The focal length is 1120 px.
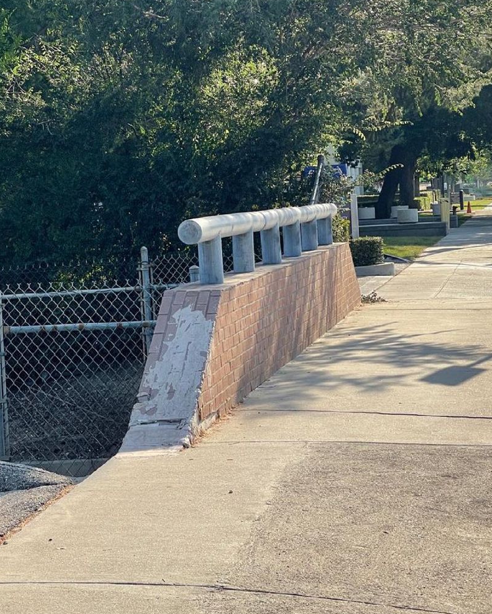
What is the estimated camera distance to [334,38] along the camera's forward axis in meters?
14.3

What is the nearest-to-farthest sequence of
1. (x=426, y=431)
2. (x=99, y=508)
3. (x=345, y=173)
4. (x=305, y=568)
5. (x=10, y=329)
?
(x=305, y=568), (x=99, y=508), (x=426, y=431), (x=10, y=329), (x=345, y=173)

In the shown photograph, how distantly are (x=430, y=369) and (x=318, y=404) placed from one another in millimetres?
1714

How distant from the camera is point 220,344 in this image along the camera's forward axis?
7746 millimetres

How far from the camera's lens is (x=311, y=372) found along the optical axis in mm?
9303

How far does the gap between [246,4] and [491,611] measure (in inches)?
414

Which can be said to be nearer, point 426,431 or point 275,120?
point 426,431

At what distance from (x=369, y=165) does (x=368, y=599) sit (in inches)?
1937

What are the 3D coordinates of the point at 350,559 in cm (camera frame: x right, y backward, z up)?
(45, -482, -108)

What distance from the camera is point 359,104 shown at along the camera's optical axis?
57.2ft

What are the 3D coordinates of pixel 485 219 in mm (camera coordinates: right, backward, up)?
(10618, -49823, 3904)

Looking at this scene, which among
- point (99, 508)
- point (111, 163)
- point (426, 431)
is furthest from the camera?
point (111, 163)

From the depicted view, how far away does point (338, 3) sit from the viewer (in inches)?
549

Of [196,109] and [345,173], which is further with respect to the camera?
[345,173]

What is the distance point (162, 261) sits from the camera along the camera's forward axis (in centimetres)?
1305

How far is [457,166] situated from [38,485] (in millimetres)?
66416

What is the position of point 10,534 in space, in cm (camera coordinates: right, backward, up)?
(-113, -538, -108)

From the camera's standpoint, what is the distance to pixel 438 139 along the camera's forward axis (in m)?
44.9

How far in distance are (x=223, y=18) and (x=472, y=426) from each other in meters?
7.96

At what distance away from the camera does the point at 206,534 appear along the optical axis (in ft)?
16.9

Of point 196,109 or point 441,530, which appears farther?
point 196,109

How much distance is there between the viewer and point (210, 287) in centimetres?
806

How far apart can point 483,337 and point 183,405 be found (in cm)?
478
